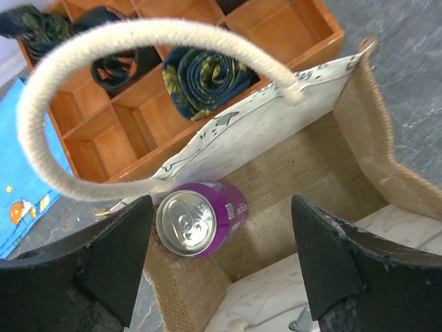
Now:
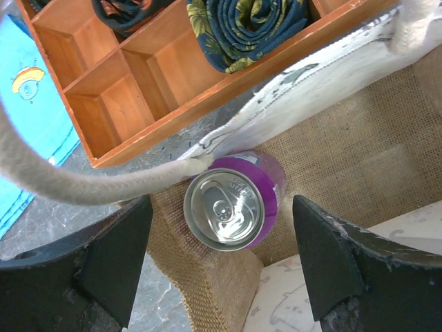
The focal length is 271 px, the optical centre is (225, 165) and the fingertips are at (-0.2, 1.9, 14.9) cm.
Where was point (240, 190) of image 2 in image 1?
[198, 206]
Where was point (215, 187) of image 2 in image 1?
[179, 205]
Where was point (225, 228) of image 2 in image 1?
[188, 237]
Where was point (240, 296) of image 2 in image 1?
[205, 299]
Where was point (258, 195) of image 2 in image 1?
[211, 209]
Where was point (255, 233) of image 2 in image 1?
[211, 239]
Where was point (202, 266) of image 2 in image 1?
[170, 266]
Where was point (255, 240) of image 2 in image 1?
[212, 246]
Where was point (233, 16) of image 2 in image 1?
[198, 78]
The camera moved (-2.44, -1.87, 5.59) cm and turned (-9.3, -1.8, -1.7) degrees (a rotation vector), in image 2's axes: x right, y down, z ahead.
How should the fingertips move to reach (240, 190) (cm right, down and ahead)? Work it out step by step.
Match in image 1: (198, 206)
Lens distortion: small
Corrected for the turn = (198, 206) rotated by (9.3, 1.8, 1.7) degrees = (206, 161)
Shift in x = 206 - 240 = -34 px
Pixels from centre = 206 - 225 = -19 px
Depth = (focal length * move right - pixels from centre * move ahead) / shift = (271 * (-2.44) - (-19) * 5.59) / (-34) = (-661.24 - (-106.21)) / (-34) = -555.03 / (-34) = 16.3 cm
Right of the camera = (x - centre x) * depth / focal length = (240 - 225) * 16.3 / 271 = 0.9 cm
Down from the camera = (y - centre y) * depth / focal length = (190 - 165) * 16.3 / 271 = 1.5 cm
From the fingertips = (right, down, depth) - fingertips = (0.9, 1.5, 16.3) - (-0.2, 1.9, 14.9) = (1.1, -0.4, 1.4) cm
If I closed now, would that point be between the fingertips? maybe
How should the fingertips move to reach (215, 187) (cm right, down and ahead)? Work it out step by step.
Match in image 1: (179, 205)
Lens distortion: small
Corrected for the turn = (179, 205) rotated by (9.3, 1.8, 1.7) degrees = (188, 159)
Shift in y = 159 - 187 = -28 px
Pixels from centre = 159 - 165 = -6 px
Depth = (focal length * move down - pixels from centre * move ahead) / shift = (271 * (-1.87) - (-6) * 5.59) / (-28) = (-506.77 - (-33.54)) / (-28) = -473.23 / (-28) = 16.9 cm
Right of the camera = (x - centre x) * depth / focal length = (215 - 225) * 16.9 / 271 = -0.6 cm
Down from the camera = (y - centre y) * depth / focal length = (187 - 165) * 16.9 / 271 = 1.4 cm
From the fingertips = (right, down, depth) - fingertips = (-0.6, 1.4, 16.9) - (-0.2, 1.9, 14.9) = (-0.4, -0.5, 2.0) cm
If I closed now, would that point be between the fingertips? no
